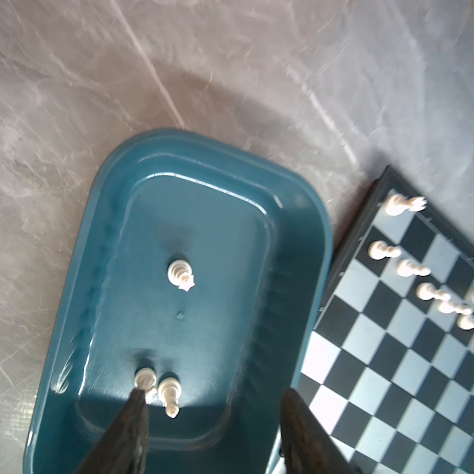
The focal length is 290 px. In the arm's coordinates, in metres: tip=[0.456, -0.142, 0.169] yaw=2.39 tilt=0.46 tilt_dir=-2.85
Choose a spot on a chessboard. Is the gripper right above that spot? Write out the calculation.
Chessboard: pixel (416, 401)
Where the gripper would land: (168, 295)
Gap right in the image ≈ 0.254 m
Gap up in the image ≈ -0.118 m
Image right, in the arm's axes = (cos(yaw), sin(yaw)) = (cos(2.39), sin(2.39)) = (-0.731, 0.683)
Image up, in the arm's axes = (-sin(yaw), cos(yaw)) = (-0.683, -0.731)
Move = gap right * image right + gap up * image up = 0.254 * (-0.731, 0.683) + (-0.118) * (-0.683, -0.731) = (-0.105, 0.260) m
Target = tip + move = (0.456, -0.142) + (-0.105, 0.260) = (0.351, 0.118) m
Length of the move = sqrt((-0.105)^2 + 0.260^2) = 0.280 m
Lined up (within 0.02 m)? 0.280 >= 0.02, so no
